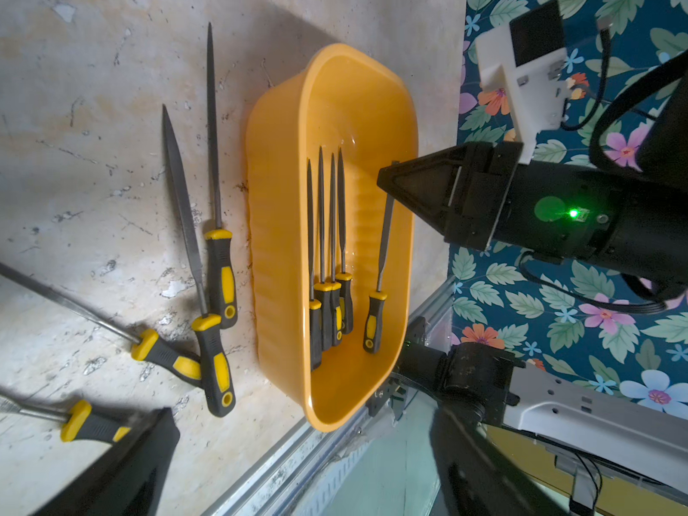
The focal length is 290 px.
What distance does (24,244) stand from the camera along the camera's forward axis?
0.358 feet

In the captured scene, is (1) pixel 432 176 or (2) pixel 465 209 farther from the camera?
(1) pixel 432 176

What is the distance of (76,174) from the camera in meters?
0.12

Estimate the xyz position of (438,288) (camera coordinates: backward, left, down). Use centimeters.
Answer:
(-64.0, -19.4, 6.0)

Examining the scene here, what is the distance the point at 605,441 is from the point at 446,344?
0.40 m

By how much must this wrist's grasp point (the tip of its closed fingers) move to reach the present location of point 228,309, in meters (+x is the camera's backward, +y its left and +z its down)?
(-0.091, 0.066, -0.018)

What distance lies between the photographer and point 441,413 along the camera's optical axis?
94 mm

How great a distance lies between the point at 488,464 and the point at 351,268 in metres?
0.25

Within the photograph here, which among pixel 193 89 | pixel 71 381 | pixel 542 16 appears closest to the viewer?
pixel 71 381

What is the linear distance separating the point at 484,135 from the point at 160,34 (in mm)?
610

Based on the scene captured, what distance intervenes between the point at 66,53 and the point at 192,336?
0.15m

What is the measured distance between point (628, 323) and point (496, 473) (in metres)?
0.69

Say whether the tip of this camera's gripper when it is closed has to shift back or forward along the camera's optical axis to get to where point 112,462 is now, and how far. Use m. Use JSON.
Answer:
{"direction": "back", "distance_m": 0.032}

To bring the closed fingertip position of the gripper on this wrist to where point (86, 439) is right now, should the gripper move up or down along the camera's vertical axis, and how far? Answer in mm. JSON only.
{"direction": "down", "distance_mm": 34}

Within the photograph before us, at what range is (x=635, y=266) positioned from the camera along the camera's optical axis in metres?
0.18

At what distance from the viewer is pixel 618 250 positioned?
0.593ft

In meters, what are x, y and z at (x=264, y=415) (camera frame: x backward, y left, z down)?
(-0.247, 0.072, 0.131)

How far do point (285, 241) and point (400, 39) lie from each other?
0.33 m

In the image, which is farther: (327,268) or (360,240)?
(360,240)

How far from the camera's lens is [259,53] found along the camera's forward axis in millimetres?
200

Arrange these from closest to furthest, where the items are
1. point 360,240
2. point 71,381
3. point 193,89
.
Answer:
1. point 71,381
2. point 193,89
3. point 360,240

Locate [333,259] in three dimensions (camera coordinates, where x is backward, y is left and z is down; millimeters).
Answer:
(-289, 12, 2)

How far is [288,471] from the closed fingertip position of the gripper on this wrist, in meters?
0.24

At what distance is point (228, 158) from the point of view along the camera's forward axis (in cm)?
18.9

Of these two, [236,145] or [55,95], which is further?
[236,145]

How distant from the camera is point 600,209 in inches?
7.06

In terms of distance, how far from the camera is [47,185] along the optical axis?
11.4cm
